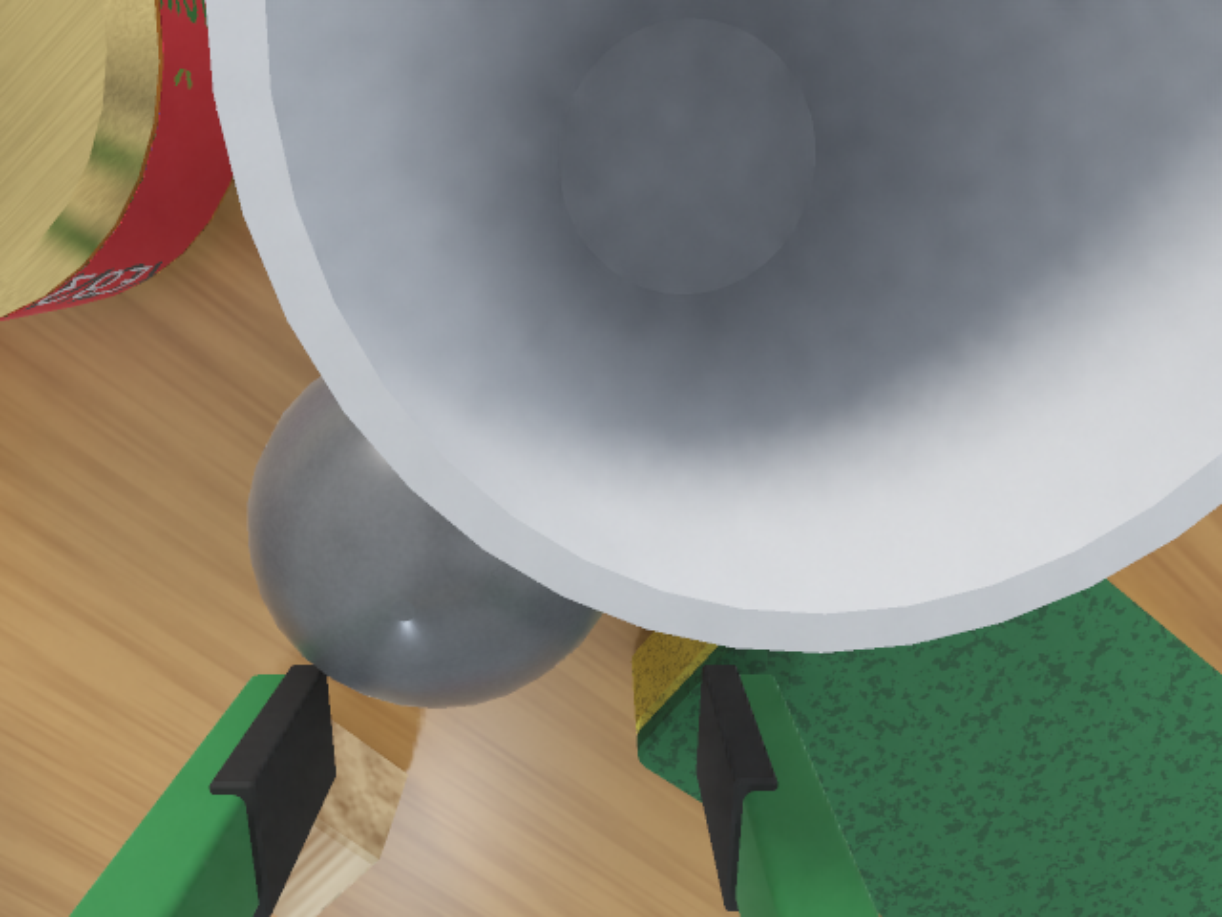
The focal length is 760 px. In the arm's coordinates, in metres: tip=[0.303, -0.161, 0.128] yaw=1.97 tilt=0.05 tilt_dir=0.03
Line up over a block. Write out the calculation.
Block: pixel (344, 828)
Going straight down, the gripper lands at: (535, 605)
Offset right in the image ≈ -0.035 m
Offset up in the image ≈ -0.036 m
Image right, in the arm's axes = (cos(yaw), sin(yaw)) = (cos(1.97), sin(1.97)) = (-0.389, 0.921)
Image up, in the arm's axes = (-sin(yaw), cos(yaw)) = (-0.921, -0.389)
Move = offset right × image right + offset up × image up = -0.035 × (-0.389, 0.921) + (-0.036) × (-0.921, -0.389) = (0.047, -0.018) m
Goal = tip + move = (0.303, -0.161) + (0.047, -0.018) = (0.350, -0.179) m
Length of the move = √(0.047² + (-0.018)²) = 0.050 m
Lined up already (within 0.02 m)? 0.050 ≥ 0.02, so no
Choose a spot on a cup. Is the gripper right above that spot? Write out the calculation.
Cup: pixel (757, 289)
Going straight down, the gripper lands at: (535, 605)
Offset right in the image ≈ 0.037 m
Offset up in the image ≈ 0.066 m
Image right, in the arm's axes = (cos(yaw), sin(yaw)) = (cos(1.97), sin(1.97)) = (-0.389, 0.921)
Image up, in the arm's axes = (-sin(yaw), cos(yaw)) = (-0.921, -0.389)
Move = offset right × image right + offset up × image up = 0.037 × (-0.389, 0.921) + 0.066 × (-0.921, -0.389) = (-0.075, 0.008) m
Goal = tip + move = (0.303, -0.161) + (-0.075, 0.008) = (0.228, -0.153) m
Length of the move = √((-0.075)² + 0.008²) = 0.075 m
Lined up (within 0.02 m)? 0.075 ≥ 0.02, so no
